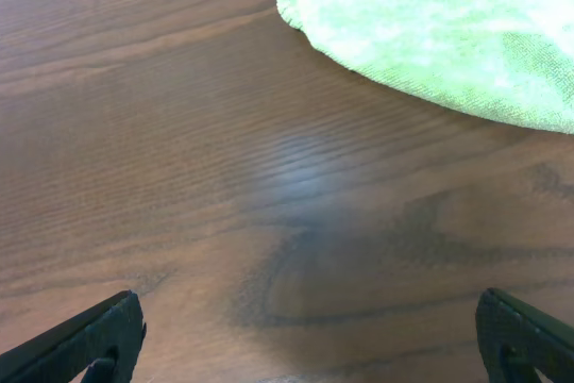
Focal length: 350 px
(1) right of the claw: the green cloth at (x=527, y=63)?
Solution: yep
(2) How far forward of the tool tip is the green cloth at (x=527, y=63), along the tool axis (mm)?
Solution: 143 mm
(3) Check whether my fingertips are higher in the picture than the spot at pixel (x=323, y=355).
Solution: yep
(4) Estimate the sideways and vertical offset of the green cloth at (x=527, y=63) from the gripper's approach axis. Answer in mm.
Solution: right: 131 mm, up: 56 mm
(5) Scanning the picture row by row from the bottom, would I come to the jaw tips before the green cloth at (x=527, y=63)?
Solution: yep
